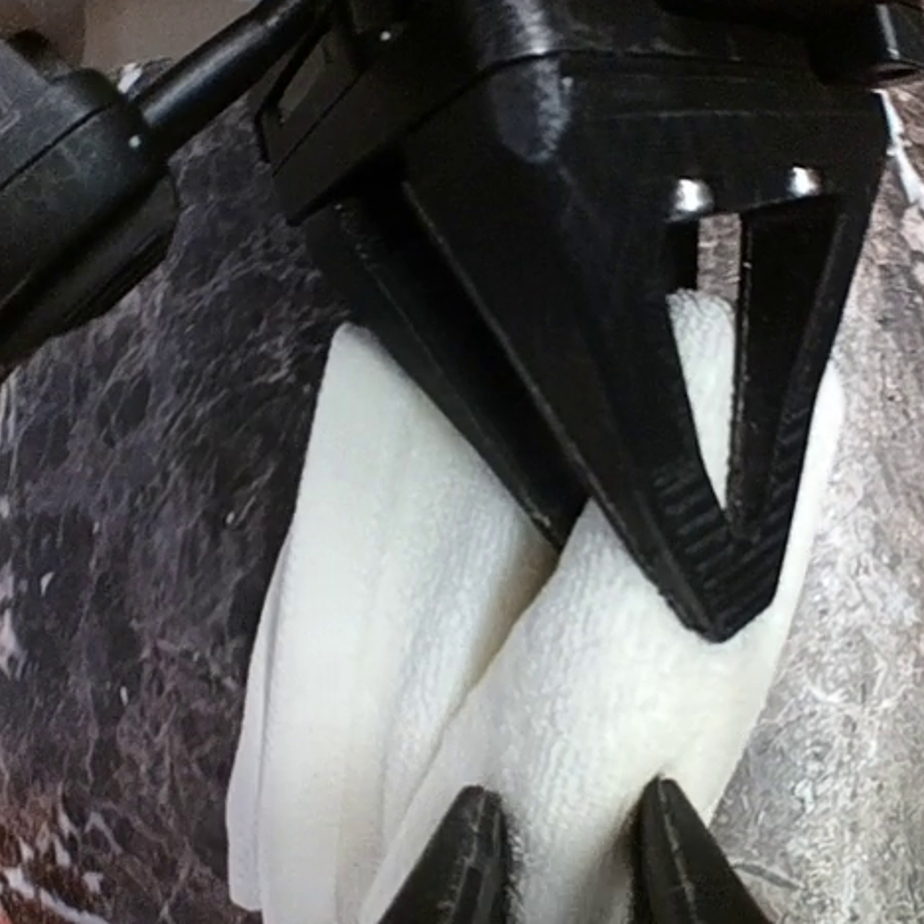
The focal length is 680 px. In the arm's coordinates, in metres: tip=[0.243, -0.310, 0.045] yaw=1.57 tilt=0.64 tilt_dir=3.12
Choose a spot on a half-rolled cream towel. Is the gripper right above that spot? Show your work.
Half-rolled cream towel: pixel (433, 658)
Spot straight below the gripper: (570, 811)
Gap right in the picture ≈ -0.022 m
Gap up in the picture ≈ 0.023 m
Picture right, in the arm's axes = (cos(yaw), sin(yaw)) = (cos(1.57), sin(1.57)) = (0.001, 1.000)
Picture up, in the arm's axes = (-sin(yaw), cos(yaw)) = (-1.000, 0.001)
Move = gap right · picture right + gap up · picture up = -0.022 · (0.001, 1.000) + 0.023 · (-1.000, 0.001) = (-0.023, -0.022) m
Goal = tip + move = (0.243, -0.310) + (-0.023, -0.022) = (0.220, -0.332) m
Distance to move = √((-0.023)² + (-0.022)²) = 0.032 m
Lined up (within 0.02 m)? 0.032 ≥ 0.02, so no
